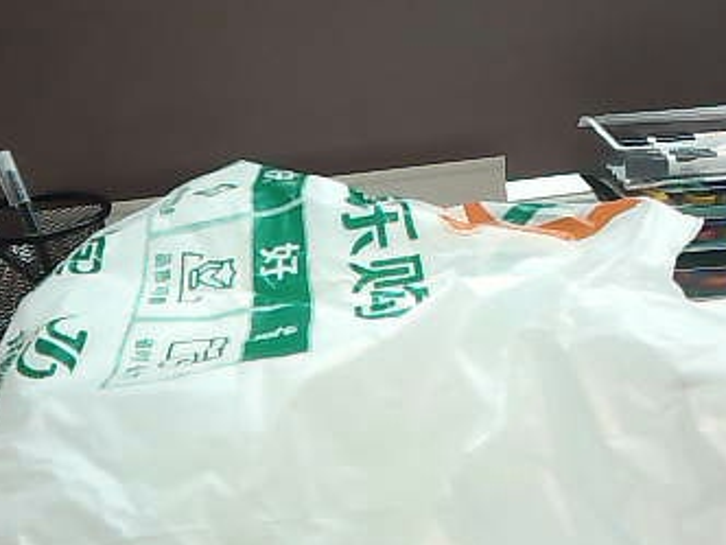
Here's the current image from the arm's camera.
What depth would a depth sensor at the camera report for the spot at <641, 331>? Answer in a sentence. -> That's 10.3 in.
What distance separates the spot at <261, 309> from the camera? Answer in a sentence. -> It's about 12.6 in away.
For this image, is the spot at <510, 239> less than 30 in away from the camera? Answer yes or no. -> Yes.
